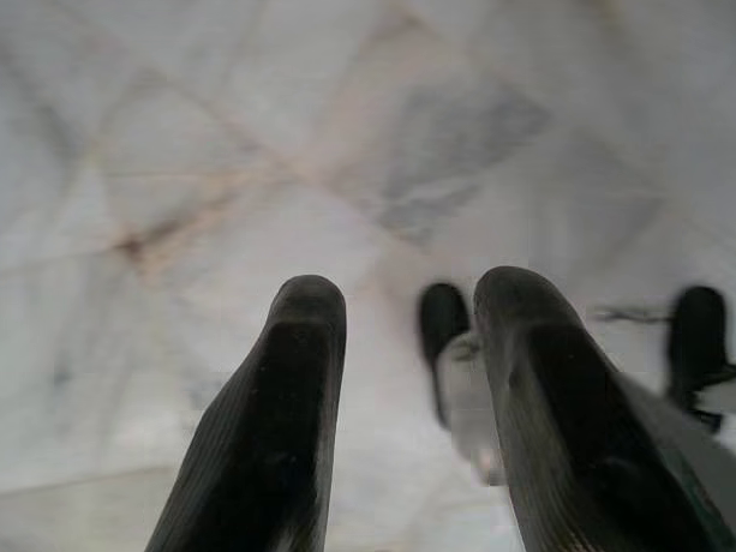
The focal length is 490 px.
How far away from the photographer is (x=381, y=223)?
65.1 centimetres

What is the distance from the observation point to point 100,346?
2.280 ft

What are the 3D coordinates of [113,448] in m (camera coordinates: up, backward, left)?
(-0.245, -0.700, 0.362)

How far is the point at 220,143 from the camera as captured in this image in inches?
26.31

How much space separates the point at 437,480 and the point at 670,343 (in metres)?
0.343

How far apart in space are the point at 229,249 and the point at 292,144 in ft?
0.539

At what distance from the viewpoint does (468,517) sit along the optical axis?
654 millimetres

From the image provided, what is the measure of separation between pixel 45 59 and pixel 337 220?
0.603m

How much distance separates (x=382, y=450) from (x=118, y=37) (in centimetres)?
75.7

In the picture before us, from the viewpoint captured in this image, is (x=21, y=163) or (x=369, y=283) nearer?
(x=369, y=283)

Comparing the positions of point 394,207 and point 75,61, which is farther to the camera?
point 75,61

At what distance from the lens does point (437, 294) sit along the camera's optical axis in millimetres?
642

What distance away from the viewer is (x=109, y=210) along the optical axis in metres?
0.695

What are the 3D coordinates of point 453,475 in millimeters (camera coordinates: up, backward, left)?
(-268, -653, -115)

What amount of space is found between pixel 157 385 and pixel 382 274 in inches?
13.77

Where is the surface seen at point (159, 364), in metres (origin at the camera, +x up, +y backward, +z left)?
(-0.123, -0.684, 0.290)

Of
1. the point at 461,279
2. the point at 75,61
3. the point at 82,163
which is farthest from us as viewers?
the point at 75,61

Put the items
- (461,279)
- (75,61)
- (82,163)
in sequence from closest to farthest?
(461,279), (82,163), (75,61)

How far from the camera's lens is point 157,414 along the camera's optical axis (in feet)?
2.256

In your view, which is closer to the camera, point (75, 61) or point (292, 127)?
point (292, 127)

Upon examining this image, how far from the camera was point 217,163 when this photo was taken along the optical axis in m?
0.668

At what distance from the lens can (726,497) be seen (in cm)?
10.0

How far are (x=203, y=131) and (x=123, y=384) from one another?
0.371m
